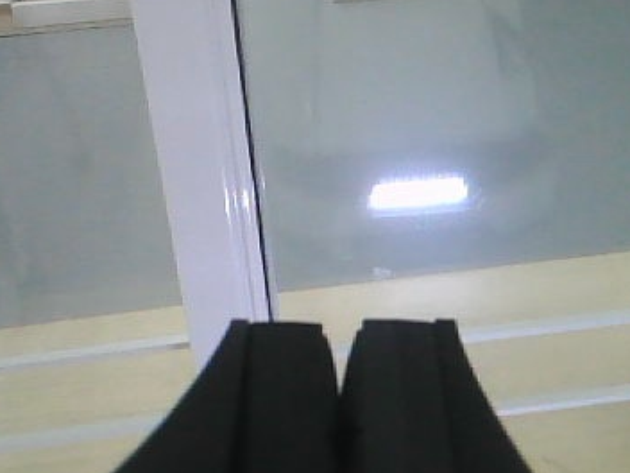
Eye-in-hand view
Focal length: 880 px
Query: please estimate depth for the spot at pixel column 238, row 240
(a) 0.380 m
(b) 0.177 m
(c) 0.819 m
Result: c
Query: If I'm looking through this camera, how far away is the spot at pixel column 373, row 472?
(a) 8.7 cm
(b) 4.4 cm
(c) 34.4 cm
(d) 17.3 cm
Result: a
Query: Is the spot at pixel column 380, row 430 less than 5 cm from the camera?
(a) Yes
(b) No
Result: b
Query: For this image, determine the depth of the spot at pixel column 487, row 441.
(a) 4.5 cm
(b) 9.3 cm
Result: b
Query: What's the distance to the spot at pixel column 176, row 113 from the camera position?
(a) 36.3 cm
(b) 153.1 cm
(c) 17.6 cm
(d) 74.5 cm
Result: d
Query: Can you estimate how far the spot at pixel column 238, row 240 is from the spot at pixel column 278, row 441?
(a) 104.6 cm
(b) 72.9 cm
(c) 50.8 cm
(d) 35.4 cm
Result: b
